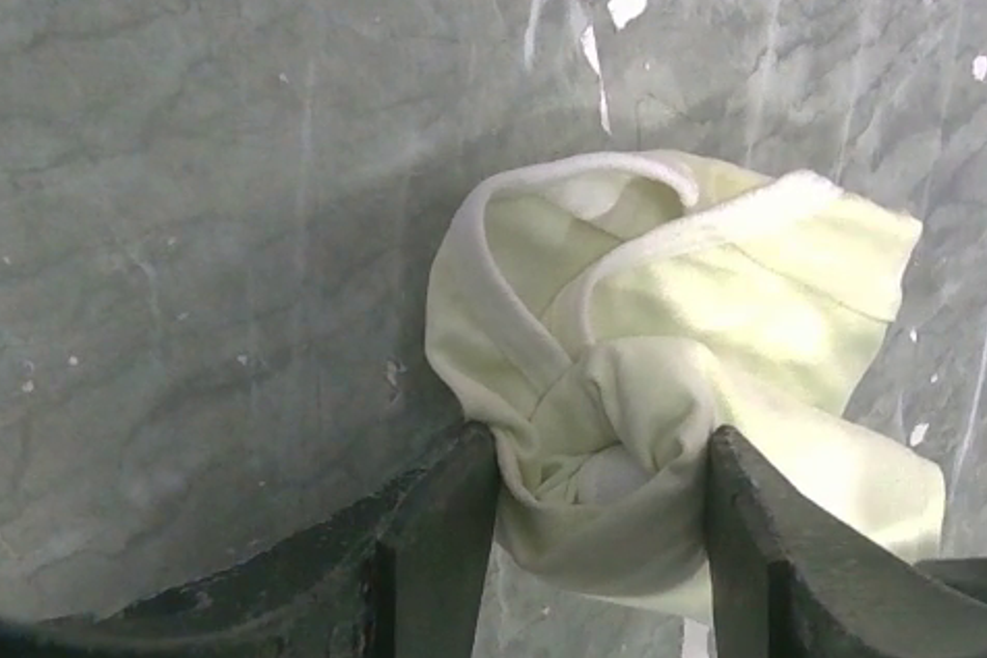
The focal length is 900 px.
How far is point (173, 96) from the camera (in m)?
0.113
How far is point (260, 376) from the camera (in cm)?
12.7
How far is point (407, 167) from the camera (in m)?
0.135
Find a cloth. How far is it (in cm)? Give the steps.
Location: (664, 289)
Endpoints: (660, 152), (704, 619)
Size in pixels = sqrt((704 - 660)^2 + (619 - 152)^2) = 469 px
Real size: about 8.1 cm
Distance = focal length * real size / size in pixels = 900 * 8.1 / 469 = 15.5 cm
